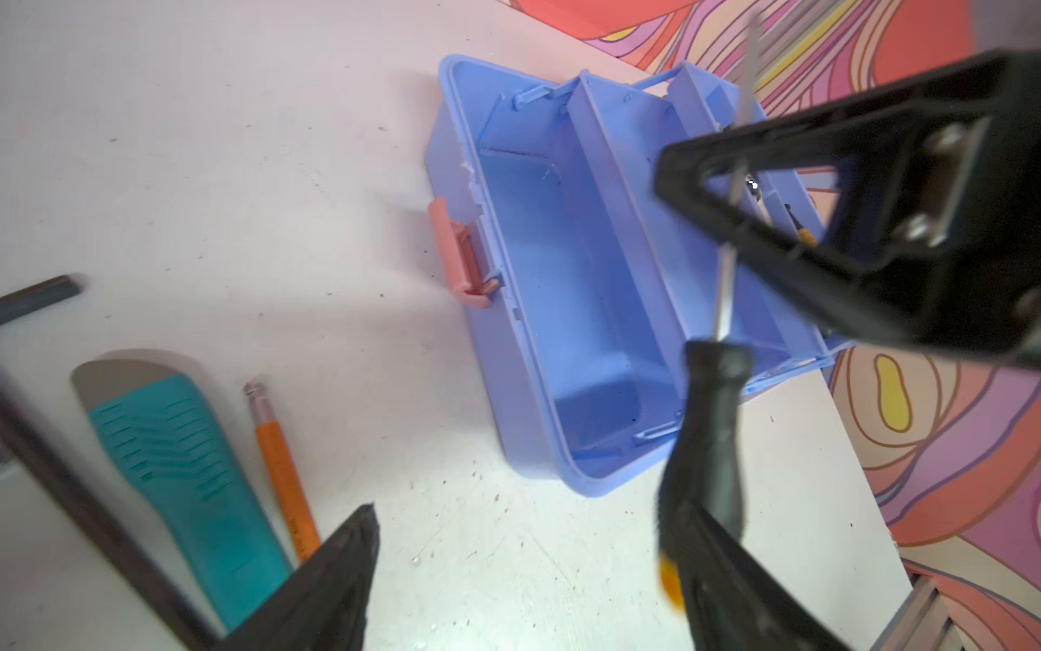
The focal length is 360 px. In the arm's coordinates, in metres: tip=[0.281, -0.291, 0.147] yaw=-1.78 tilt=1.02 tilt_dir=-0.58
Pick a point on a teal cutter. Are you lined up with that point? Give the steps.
Teal cutter: at (186, 468)
Going straight down, the gripper lands at: (396, 521)
Error right in the image ≈ -0.093 m
Error up in the image ≈ 0.021 m
Image right, in the arm's axes = (cos(yaw), sin(yaw)) = (cos(-1.78), sin(-1.78)) = (-0.208, -0.978)
Image up, in the arm's axes = (-sin(yaw), cos(yaw)) = (0.978, -0.208)
Move = error right × image right + error up × image up = -0.093 × (-0.208, -0.978) + 0.021 × (0.978, -0.208) = (0.040, 0.087) m
Goal = tip + move = (0.281, -0.291) + (0.040, 0.087) = (0.321, -0.204) m
Distance to move = √(0.040² + 0.087²) = 0.096 m
Lined up (within 0.02 m)? 0.096 ≥ 0.02, so no
